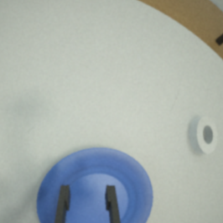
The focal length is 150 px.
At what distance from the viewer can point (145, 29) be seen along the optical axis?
26.4 cm

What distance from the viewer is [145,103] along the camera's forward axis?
0.217 meters

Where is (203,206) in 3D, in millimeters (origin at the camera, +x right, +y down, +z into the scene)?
(189, 171, 209)

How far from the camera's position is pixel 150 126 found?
0.211 meters

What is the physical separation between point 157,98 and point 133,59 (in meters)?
0.072

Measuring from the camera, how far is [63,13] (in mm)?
226

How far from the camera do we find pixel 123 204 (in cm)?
16.9

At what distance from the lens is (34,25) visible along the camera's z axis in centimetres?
20.5

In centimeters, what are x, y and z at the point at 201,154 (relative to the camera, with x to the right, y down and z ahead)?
(16.7, 7.1, 22.9)

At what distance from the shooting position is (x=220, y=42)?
1799 mm

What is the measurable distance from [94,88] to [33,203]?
0.573 feet

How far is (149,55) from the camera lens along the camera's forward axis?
0.246 meters

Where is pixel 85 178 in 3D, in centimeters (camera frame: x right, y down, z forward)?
(-3.0, 8.2, 16.5)

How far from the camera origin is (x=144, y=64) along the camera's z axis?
23.6cm

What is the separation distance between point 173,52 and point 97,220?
316 mm
